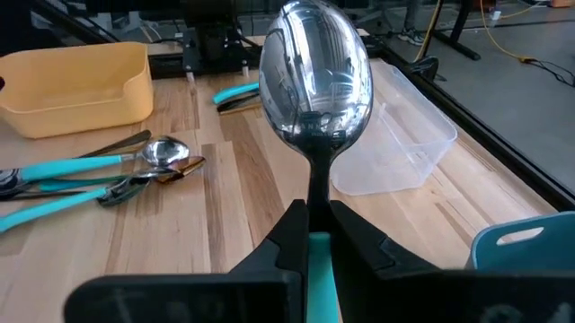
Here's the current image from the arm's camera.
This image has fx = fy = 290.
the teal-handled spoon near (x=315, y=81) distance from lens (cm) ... 9
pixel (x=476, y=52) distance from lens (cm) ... 282
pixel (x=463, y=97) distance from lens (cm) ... 220
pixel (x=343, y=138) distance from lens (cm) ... 10
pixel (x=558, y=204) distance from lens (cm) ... 35
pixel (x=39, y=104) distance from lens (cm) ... 46
